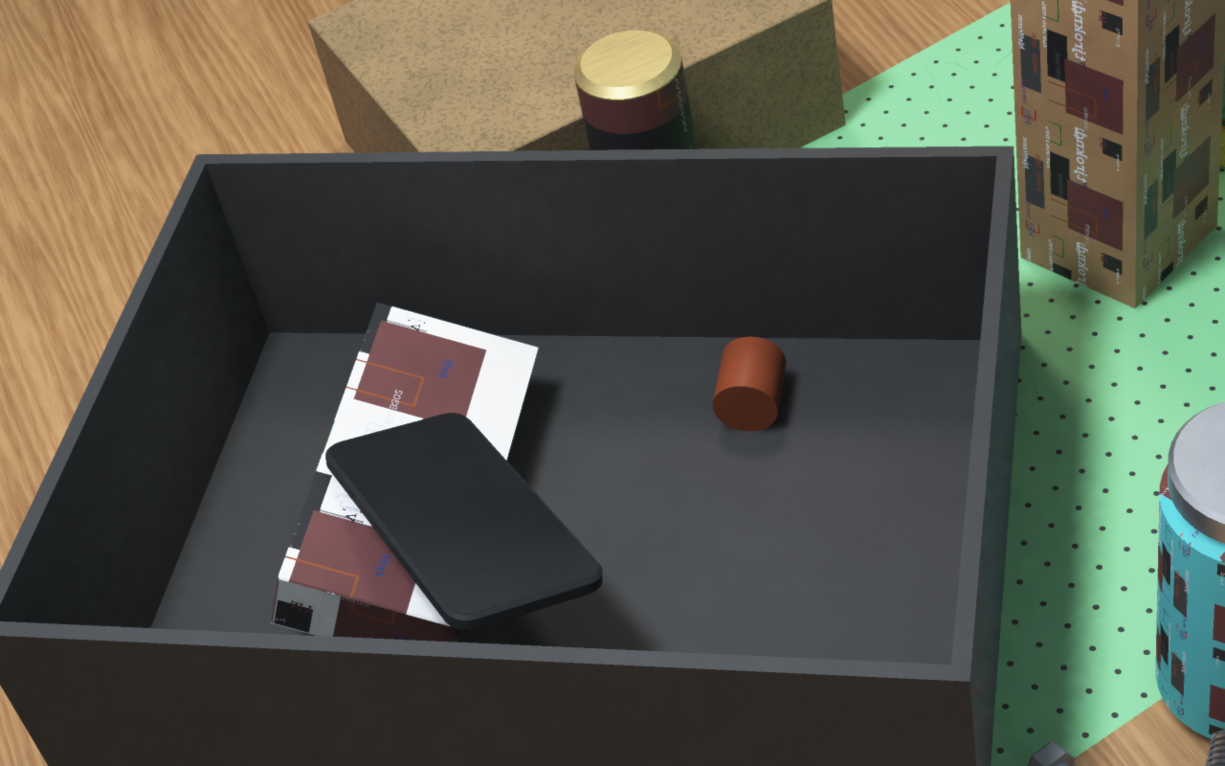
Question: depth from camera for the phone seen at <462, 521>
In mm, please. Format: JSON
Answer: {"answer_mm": 944}

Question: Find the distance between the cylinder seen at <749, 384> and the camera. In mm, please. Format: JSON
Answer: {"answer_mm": 1033}

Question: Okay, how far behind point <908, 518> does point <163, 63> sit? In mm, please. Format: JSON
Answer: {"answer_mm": 360}

